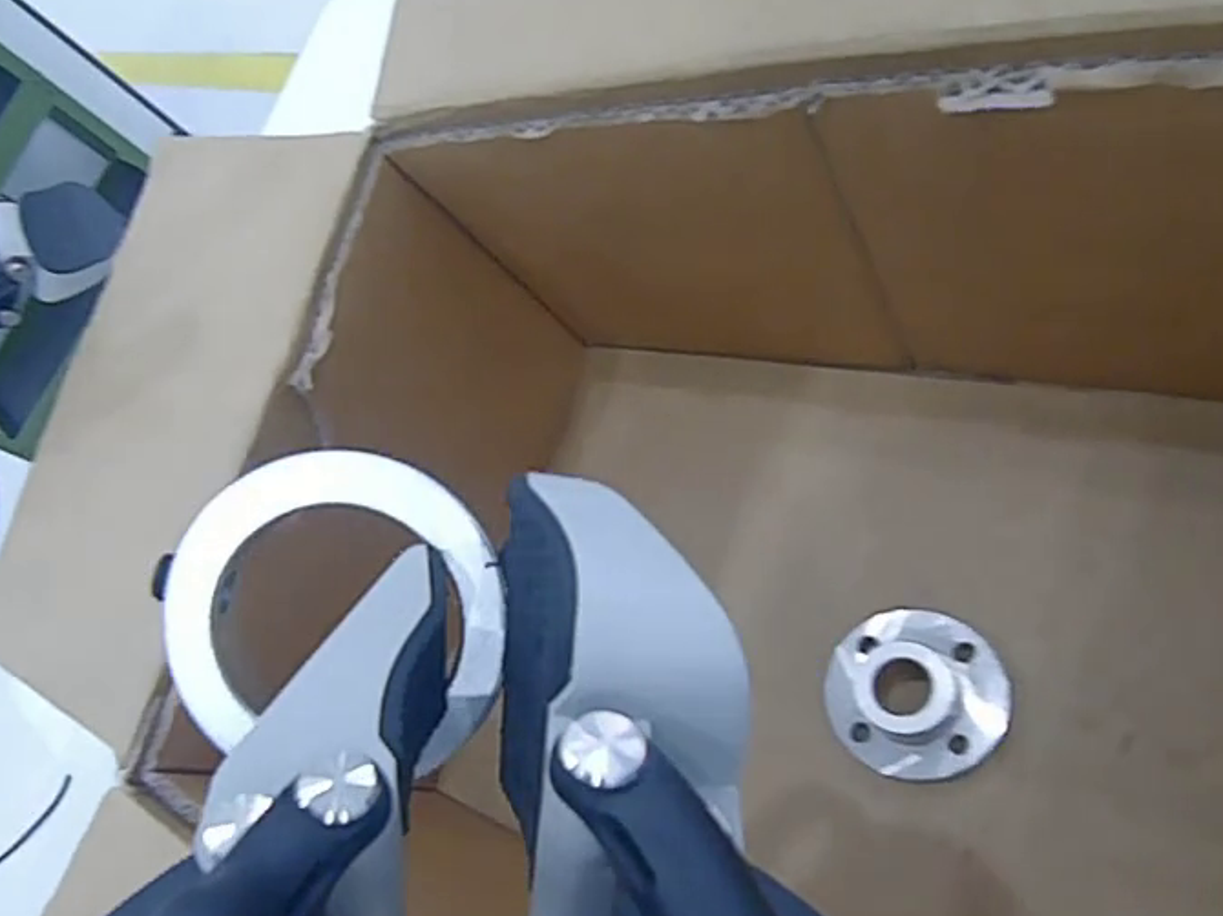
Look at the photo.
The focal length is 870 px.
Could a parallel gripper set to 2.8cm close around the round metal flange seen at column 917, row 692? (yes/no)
no
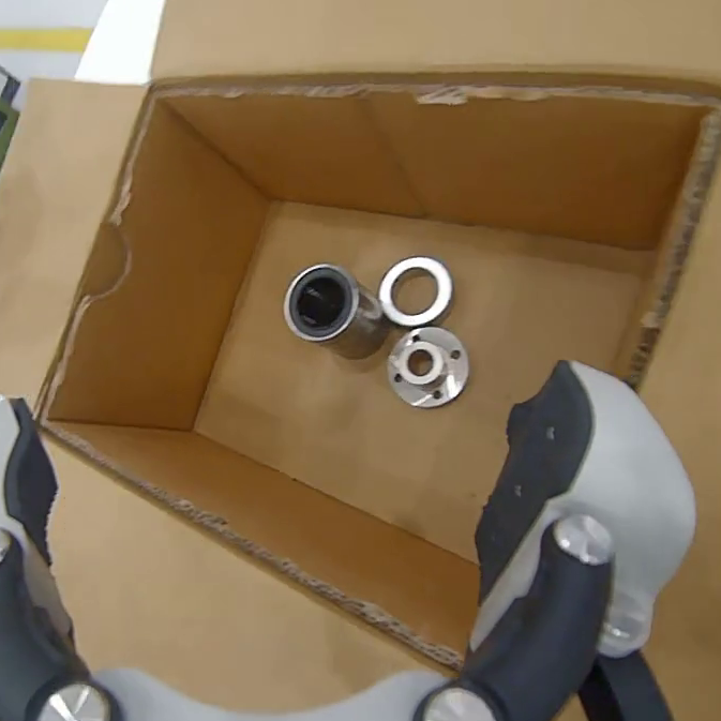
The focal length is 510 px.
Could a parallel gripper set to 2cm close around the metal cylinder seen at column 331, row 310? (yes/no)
no
